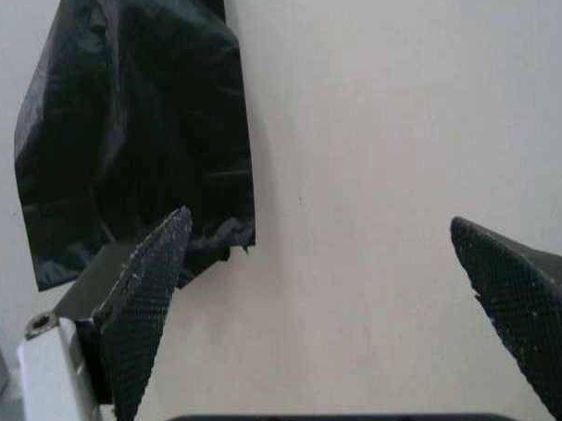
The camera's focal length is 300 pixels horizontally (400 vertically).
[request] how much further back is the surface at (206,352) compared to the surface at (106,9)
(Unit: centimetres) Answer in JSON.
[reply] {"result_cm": 18.9}
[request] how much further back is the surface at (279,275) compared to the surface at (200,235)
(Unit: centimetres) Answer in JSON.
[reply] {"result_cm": 10.8}
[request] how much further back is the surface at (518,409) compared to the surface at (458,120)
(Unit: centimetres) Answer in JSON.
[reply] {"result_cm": 8.7}
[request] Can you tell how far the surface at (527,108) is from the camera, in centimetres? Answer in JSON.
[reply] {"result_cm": 46.2}
